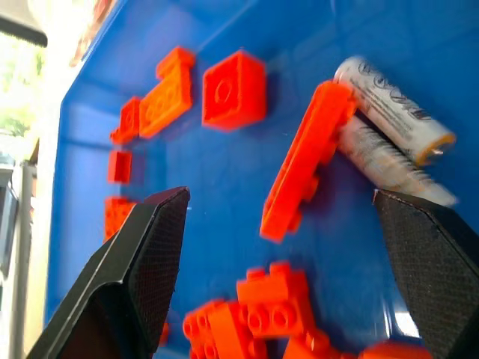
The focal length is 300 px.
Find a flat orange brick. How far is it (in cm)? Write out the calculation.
Position in the image: (307, 160)
Edge pixels: (272, 239), (343, 83)
Apparent size = √((343 − 272)² + (239 − 83)²) = 171 px
Actual size ≈ 7.2 cm
Distance from the camera = focal length × actual size / apparent size = 300 × 7.2 / 171 = 12.6 cm
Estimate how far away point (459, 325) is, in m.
0.06
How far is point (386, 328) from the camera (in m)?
0.11
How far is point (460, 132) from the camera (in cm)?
10.2
